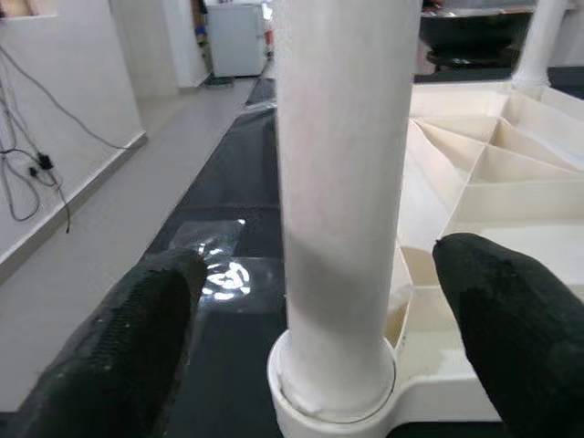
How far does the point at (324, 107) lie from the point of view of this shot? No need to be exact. ~0.10 metres
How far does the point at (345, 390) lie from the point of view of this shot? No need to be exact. ~0.15 metres
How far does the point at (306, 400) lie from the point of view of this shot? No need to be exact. ~0.15 metres
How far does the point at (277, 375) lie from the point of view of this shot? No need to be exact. ~0.16 metres
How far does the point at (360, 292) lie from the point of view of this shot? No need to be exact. ~0.12 metres
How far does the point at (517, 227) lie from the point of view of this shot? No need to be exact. ~0.29 metres
